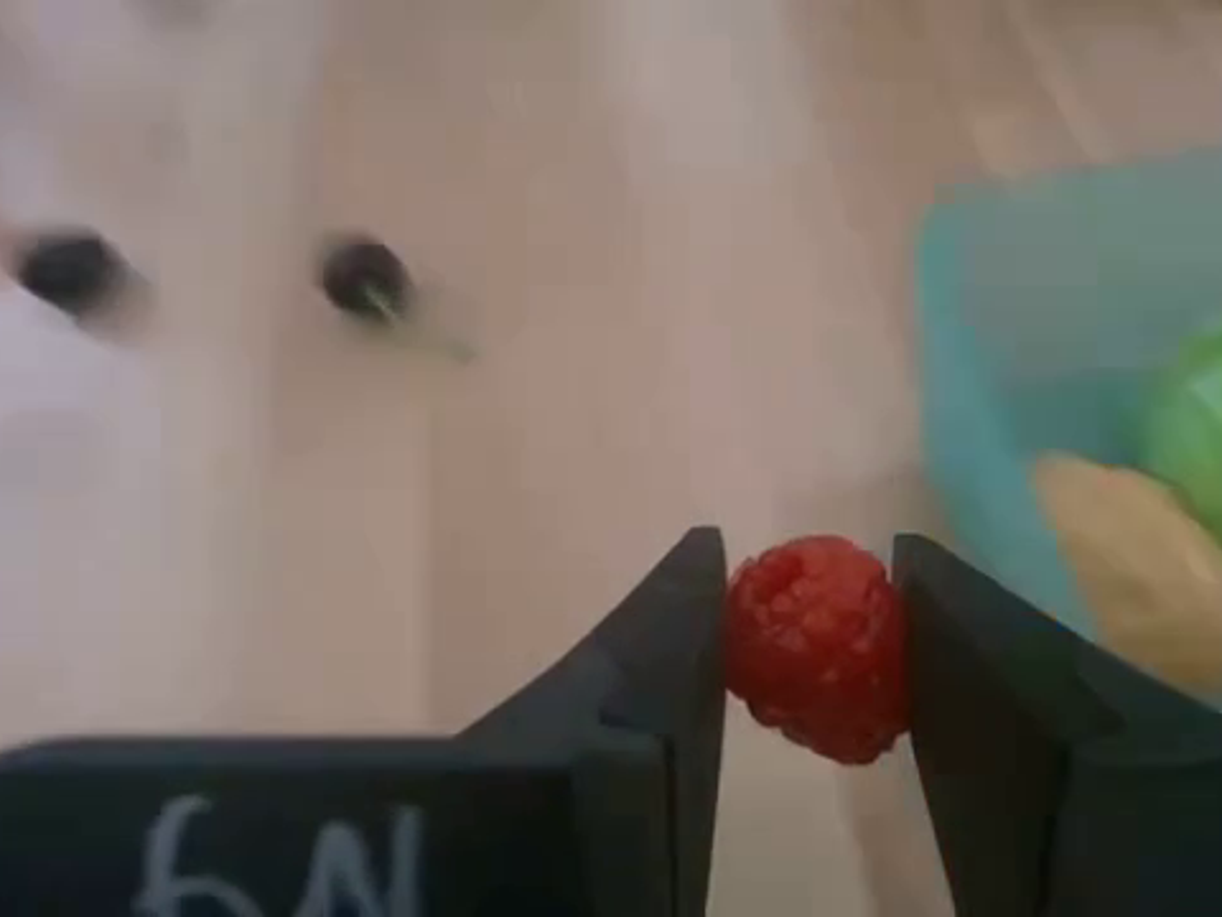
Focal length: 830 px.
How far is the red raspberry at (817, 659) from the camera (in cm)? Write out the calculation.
Physical span ≈ 2.5 cm
Endpoints: (817, 536), (817, 752)
Apparent span = 752 - 536 = 216 px
Depth = focal length × physical span / apparent span = 830 × 2.5 / 216 = 9.6 cm
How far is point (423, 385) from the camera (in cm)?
24.5
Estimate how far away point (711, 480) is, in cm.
22.3
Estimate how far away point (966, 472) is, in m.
0.207
